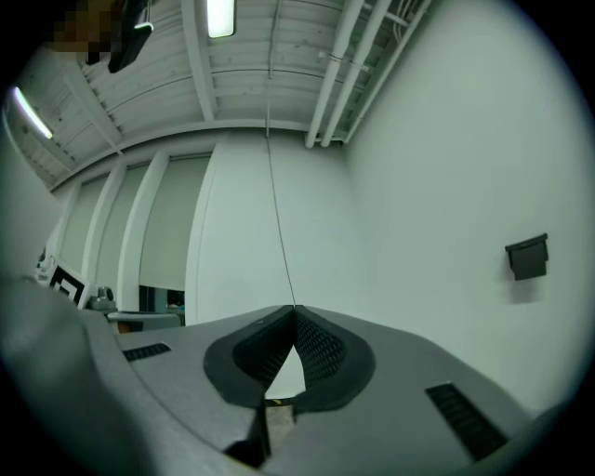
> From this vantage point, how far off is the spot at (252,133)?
162.0 cm
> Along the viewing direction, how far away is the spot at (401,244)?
88.9 cm
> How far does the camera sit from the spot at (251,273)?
108.7 cm
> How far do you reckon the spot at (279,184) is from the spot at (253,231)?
56.3 cm
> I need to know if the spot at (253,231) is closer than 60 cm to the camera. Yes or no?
no
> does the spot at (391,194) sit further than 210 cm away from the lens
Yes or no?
no
